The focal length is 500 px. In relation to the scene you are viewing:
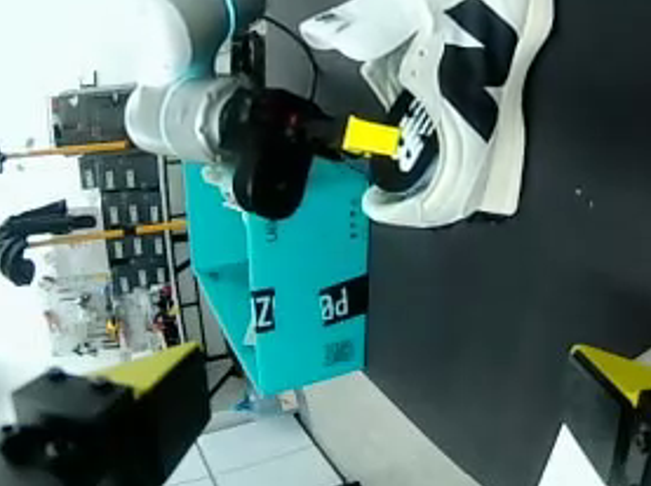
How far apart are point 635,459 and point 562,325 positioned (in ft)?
1.085

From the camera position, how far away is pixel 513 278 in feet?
1.343

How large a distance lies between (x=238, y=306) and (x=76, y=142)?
2291mm

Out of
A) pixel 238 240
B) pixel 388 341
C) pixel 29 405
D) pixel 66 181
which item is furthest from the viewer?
pixel 66 181

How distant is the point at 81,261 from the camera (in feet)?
10.646

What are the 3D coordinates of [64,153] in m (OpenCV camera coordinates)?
(-1.392, -0.426, 2.331)

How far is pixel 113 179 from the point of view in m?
2.770

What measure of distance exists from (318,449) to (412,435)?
1.310 metres

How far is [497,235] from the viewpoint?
0.419 metres

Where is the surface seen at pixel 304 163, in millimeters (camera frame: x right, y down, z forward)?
(-20, -73, 451)

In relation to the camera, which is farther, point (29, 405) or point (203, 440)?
point (203, 440)

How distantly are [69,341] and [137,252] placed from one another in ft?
4.133

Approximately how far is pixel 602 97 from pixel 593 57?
0.030 m

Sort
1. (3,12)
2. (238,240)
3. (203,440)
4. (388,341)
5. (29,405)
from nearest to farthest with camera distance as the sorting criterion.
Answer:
(29,405) < (388,341) < (238,240) < (3,12) < (203,440)

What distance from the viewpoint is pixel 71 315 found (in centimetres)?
340.7

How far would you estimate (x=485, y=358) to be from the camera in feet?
1.519

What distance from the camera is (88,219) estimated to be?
103.29 inches

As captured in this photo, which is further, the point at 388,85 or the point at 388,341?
the point at 388,341

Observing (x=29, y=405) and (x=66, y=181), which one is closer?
(x=29, y=405)

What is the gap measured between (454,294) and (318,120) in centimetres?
22.4

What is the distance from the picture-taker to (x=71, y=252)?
3.197m

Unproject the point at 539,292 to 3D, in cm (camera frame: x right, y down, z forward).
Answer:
(17.6, 4.4, 38.4)

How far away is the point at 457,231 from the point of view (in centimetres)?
46.9
